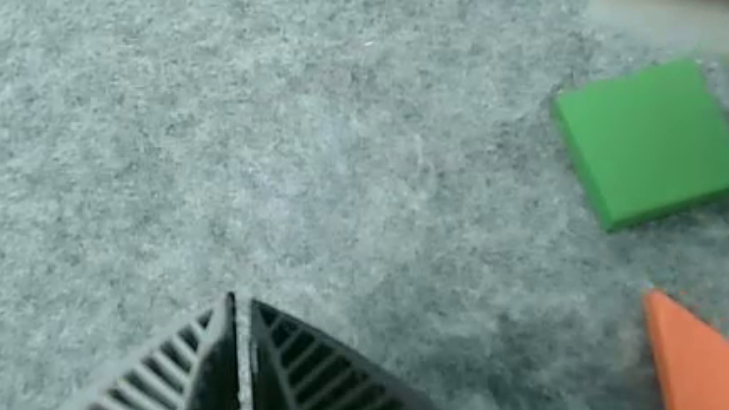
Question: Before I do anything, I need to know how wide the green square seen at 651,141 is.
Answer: 3.6 centimeters, roughly.

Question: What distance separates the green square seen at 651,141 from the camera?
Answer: Approximately 18.3 centimeters.

